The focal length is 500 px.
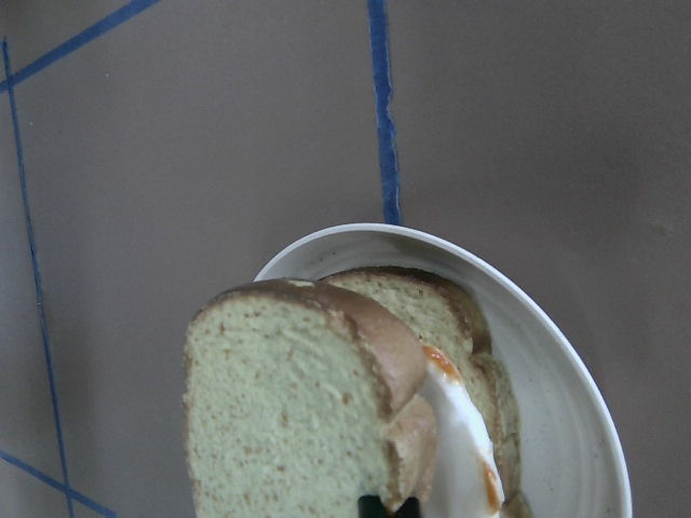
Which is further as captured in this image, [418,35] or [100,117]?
[100,117]

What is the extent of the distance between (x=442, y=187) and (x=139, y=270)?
0.254m

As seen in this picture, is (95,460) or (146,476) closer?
(146,476)

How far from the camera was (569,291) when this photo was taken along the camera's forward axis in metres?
0.195

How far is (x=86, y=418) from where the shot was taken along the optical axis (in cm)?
46.1

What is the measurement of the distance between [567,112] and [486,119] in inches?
1.24

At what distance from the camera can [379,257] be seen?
241 mm

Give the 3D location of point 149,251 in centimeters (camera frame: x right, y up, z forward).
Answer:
(-14.3, 0.4, 36.4)

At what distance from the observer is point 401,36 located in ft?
0.732

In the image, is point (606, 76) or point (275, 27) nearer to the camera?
point (606, 76)

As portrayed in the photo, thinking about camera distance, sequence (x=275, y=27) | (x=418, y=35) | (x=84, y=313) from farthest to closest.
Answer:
(x=84, y=313) → (x=275, y=27) → (x=418, y=35)

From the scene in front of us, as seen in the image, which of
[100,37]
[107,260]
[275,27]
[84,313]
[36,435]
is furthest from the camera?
[36,435]

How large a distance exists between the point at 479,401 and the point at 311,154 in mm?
147

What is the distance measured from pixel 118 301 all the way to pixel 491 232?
12.29 inches

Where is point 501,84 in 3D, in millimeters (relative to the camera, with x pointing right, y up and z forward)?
(63, 69, 200)

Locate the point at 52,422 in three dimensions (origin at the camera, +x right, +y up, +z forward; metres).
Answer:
(-0.301, -0.170, 0.510)

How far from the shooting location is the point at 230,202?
0.305 meters

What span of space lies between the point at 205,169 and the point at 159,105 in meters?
0.062

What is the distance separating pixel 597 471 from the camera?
0.195 meters

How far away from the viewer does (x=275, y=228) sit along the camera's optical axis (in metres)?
0.284

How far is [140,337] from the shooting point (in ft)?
1.268

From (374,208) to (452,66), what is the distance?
0.073m

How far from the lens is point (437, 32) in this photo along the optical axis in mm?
213
